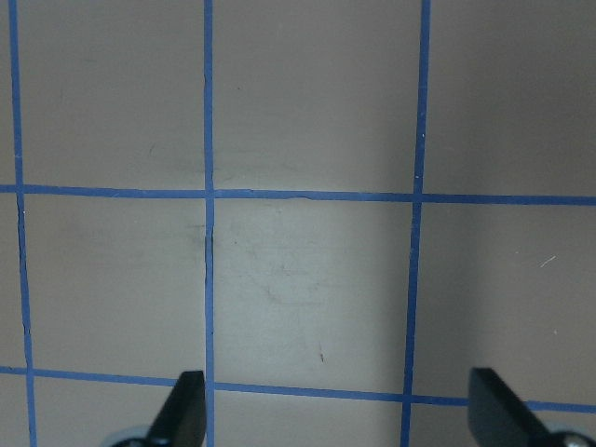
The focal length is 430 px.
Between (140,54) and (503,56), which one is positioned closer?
(503,56)

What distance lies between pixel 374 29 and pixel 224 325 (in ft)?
1.256

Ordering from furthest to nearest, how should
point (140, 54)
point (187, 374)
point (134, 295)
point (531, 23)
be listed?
point (134, 295) > point (140, 54) > point (531, 23) > point (187, 374)

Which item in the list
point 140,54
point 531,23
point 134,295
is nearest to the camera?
point 531,23

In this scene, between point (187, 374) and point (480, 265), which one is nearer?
point (187, 374)

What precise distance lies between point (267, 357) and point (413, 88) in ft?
1.165

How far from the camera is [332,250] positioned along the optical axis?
1.648ft

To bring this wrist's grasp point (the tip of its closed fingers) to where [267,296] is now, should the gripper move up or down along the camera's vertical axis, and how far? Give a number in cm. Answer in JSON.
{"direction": "down", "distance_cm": 3.0}

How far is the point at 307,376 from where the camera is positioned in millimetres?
522

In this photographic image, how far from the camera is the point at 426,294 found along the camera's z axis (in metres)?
0.497

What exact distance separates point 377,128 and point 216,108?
18.6 cm

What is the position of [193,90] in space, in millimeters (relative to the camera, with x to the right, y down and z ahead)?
(-126, -153, 497)

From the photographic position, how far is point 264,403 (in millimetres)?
531

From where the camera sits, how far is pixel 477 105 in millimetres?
470

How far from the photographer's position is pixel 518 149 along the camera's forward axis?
470mm

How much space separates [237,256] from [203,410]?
1.225 feet

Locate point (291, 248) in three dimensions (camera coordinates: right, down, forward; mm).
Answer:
(-13, 30, 507)

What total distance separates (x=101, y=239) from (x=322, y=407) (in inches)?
13.38

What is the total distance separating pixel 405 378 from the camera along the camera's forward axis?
51.0cm

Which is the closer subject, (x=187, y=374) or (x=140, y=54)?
(x=187, y=374)

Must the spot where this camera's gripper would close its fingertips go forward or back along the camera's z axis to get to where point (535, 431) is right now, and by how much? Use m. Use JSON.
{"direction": "back", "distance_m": 0.051}

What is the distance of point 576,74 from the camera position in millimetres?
456

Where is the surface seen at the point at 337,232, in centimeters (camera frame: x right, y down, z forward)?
(4.1, 1.1, 50.0)

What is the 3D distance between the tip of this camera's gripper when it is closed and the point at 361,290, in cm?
34.9

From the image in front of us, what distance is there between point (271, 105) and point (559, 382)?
1.501 ft

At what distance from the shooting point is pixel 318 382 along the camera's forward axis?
0.522 meters

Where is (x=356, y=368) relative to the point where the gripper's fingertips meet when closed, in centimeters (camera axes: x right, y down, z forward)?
(5.3, 11.6, 35.4)
